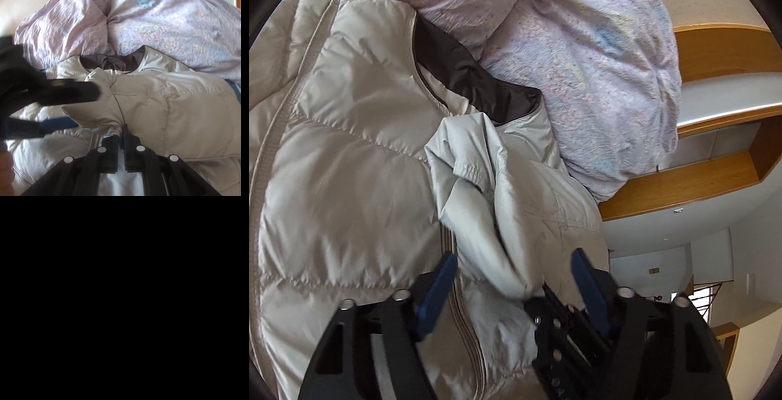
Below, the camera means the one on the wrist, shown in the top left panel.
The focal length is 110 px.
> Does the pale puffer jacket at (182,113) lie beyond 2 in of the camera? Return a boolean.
true
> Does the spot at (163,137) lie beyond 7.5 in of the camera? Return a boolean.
false
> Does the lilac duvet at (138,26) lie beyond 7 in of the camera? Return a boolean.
true
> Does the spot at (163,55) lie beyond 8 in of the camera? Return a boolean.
true
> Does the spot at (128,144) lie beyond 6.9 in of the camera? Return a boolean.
false
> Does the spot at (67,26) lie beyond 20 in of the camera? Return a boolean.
false
